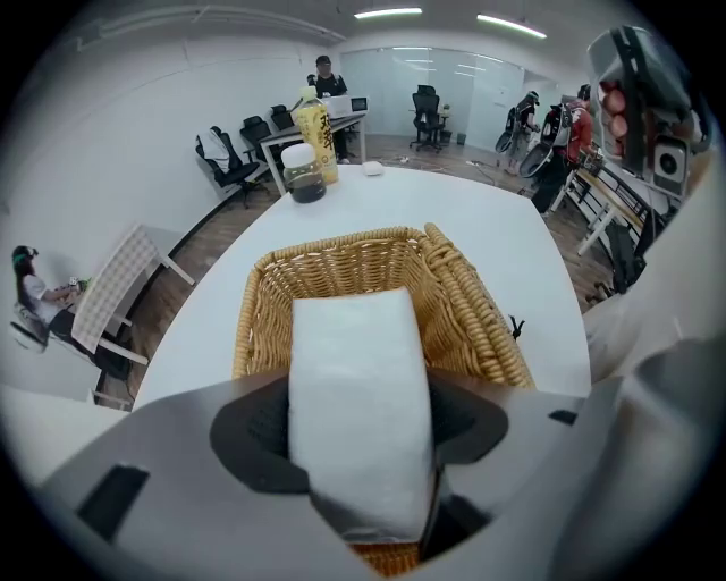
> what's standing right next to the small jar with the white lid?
a yellow bottle is standing right next to it.
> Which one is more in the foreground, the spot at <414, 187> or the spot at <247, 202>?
The spot at <414, 187>
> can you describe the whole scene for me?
it's a fisheye view of a bright room with white walls and a wood-look floor, with a white table and a woven basket up close. several people are around the room, some standing and one sitting at a table with a checked cloth. there are also black office chairs and a glass partition in the background.
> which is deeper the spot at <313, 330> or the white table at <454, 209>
The white table at <454, 209>
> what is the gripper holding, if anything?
it's holding a white, soft-looking rectangular pack between its jaws.
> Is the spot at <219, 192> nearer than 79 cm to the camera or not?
Nope
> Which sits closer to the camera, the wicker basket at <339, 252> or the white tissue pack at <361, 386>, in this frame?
The white tissue pack
